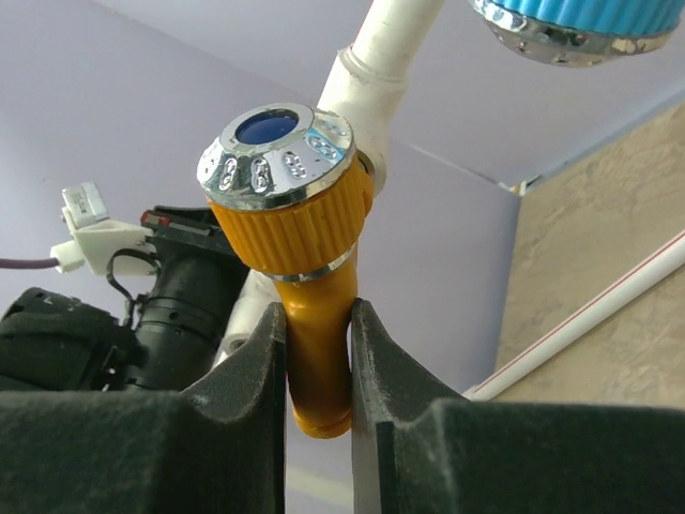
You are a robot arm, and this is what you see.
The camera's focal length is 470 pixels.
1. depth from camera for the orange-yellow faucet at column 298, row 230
Around 105 mm.
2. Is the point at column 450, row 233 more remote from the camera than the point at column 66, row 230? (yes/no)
yes
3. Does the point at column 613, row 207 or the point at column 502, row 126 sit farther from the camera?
I think the point at column 502, row 126.
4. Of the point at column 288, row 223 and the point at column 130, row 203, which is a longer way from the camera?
Probably the point at column 130, row 203.
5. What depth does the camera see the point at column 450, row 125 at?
Maybe 735 mm.
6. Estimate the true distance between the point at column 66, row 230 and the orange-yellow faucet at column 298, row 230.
I'd say 611 mm.
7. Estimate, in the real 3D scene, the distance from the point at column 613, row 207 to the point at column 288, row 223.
I'd say 593 mm.
